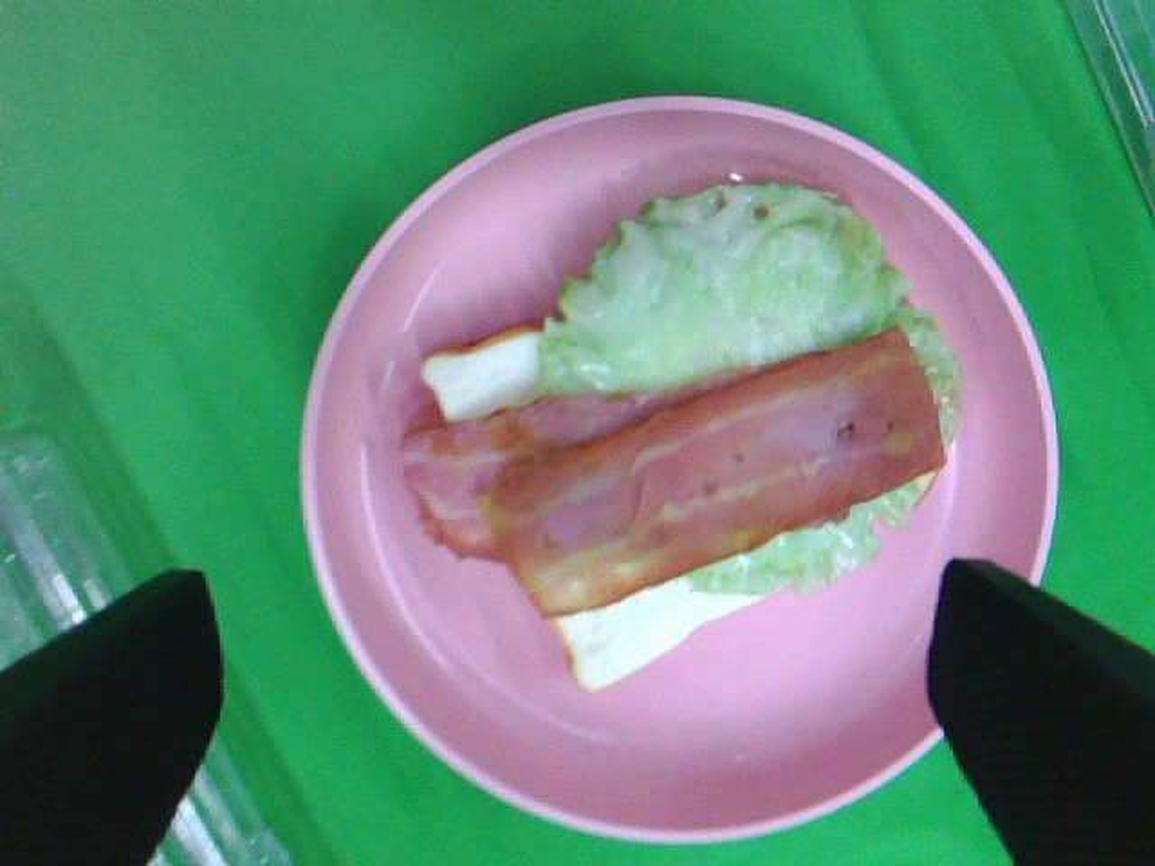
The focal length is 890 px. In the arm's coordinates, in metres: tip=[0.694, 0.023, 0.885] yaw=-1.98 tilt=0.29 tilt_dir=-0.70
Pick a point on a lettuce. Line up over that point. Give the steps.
Lettuce: at (728, 278)
Where the gripper would land: (527, 471)
Error right in the image ≈ 0.053 m
Error up in the image ≈ 0.053 m
Image right, in the arm's axes = (cos(yaw), sin(yaw)) = (cos(-1.98), sin(-1.98)) = (-0.398, -0.917)
Image up, in the arm's axes = (-sin(yaw), cos(yaw)) = (0.917, -0.398)
Move = error right × image right + error up × image up = 0.053 × (-0.398, -0.917) + 0.053 × (0.917, -0.398) = (0.028, -0.070) m
Goal = tip + move = (0.694, 0.023) + (0.028, -0.070) = (0.722, -0.047) m
Length of the move = √(0.028² + (-0.070)²) = 0.075 m
Lined up already (within 0.02 m)? 0.075 ≥ 0.02, so no
